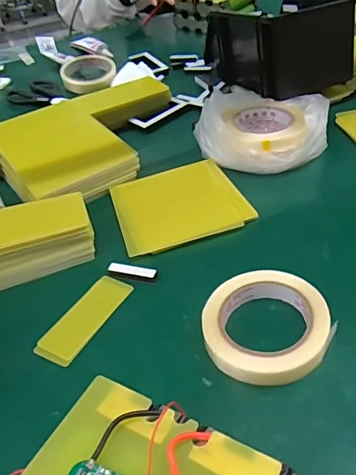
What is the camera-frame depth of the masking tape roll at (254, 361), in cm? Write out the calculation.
Opposite edges: (201, 327), (336, 327)
Actual size across the line of sight ≈ 12.2 cm
Size in the image = 336 − 201 = 135 px
Focal length ≈ 460 px
Distance = focal length × actual size / size in the image = 460 × 12.2 / 135 = 41.6 cm
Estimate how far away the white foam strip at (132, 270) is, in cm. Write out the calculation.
Opposite edges: (108, 266), (156, 274)
Actual size across the line of sight ≈ 5.1 cm
Size in the image = √((156 − 108)² + (274 − 266)²) = 49 px
Distance = focal length × actual size / size in the image = 460 × 5.1 / 49 = 47.9 cm
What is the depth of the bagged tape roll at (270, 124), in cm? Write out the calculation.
Opposite edges: (194, 126), (327, 138)
Actual size across the line of sight ≈ 18.6 cm
Size in the image = √((327 − 194)² + (138 − 126)²) = 134 px
Distance = focal length × actual size / size in the image = 460 × 18.6 / 134 = 63.9 cm
